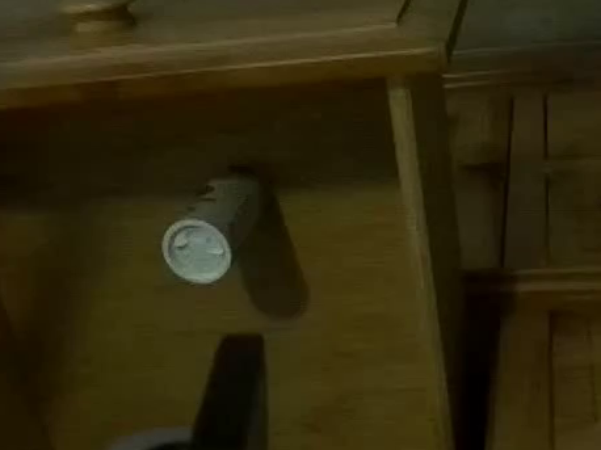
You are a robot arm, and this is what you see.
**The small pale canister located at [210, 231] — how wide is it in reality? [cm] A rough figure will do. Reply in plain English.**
About 4 centimetres across.

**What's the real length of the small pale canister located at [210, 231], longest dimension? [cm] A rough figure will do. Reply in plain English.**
Roughly 7 centimetres.

